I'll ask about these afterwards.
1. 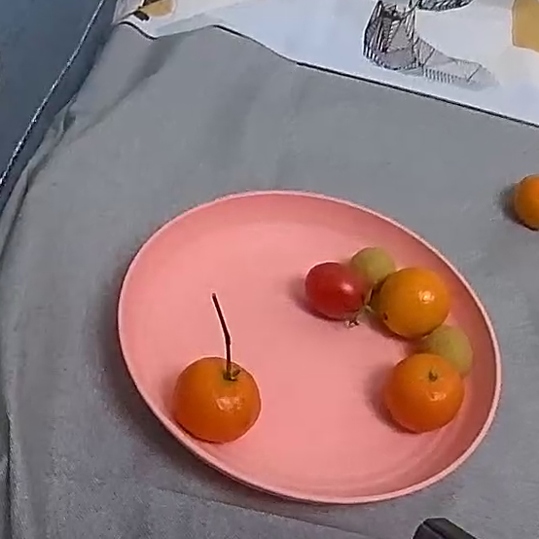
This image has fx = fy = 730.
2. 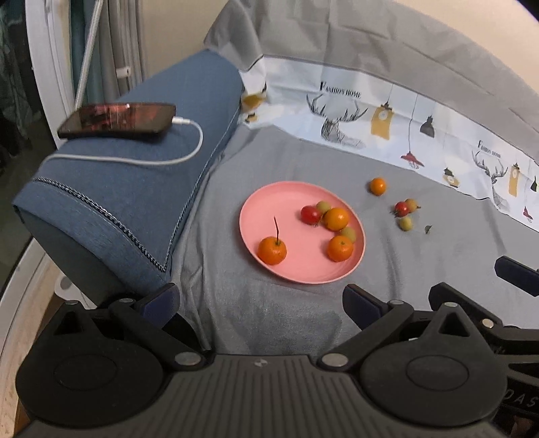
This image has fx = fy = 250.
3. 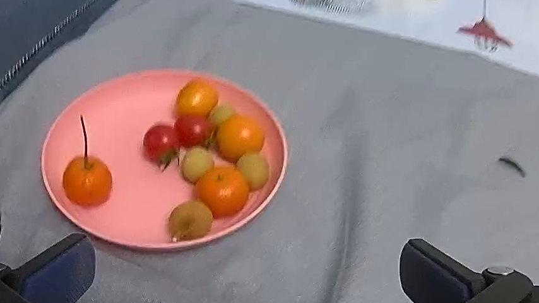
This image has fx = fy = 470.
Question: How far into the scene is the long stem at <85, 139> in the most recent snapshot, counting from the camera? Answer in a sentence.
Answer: The photo places the long stem at <85, 139> in the most recent snapshot at a depth of 15.3 in.

